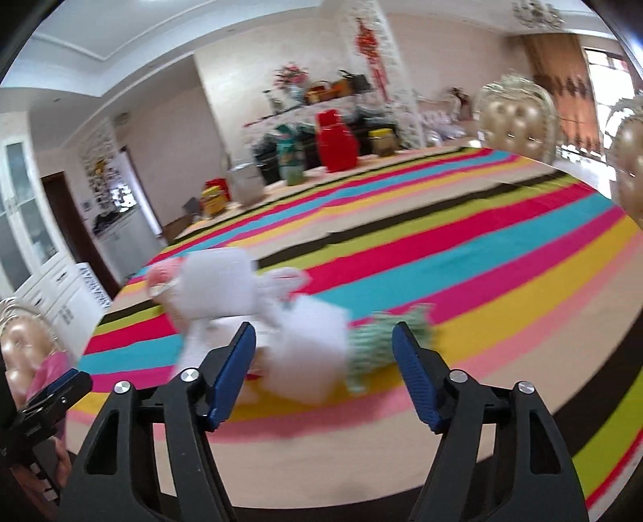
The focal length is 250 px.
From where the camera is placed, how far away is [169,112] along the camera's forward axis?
2796 millimetres

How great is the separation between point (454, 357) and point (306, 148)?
241.0 cm

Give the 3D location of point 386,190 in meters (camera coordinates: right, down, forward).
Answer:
(0.145, -0.171, 0.536)

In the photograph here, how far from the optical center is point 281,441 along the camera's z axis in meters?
0.152

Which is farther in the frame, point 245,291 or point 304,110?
point 304,110

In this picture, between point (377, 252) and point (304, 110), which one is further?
point (304, 110)

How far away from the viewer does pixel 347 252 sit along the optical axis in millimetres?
360

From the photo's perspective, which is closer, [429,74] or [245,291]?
[245,291]

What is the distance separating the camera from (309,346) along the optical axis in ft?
0.526

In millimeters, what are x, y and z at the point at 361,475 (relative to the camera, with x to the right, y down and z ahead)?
(25, 137, 117)

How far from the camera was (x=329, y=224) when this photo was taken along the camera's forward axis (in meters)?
0.466

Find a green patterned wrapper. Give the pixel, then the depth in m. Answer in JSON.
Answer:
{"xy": [386, 337], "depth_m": 0.177}

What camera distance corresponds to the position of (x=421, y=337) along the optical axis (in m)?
0.182

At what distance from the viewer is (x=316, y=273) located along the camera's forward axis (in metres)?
0.339

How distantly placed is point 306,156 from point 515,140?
74.58 inches

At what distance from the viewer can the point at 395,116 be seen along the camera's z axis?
226.4 centimetres

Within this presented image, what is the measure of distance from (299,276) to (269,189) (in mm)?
756

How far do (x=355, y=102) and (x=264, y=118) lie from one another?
38.85 inches
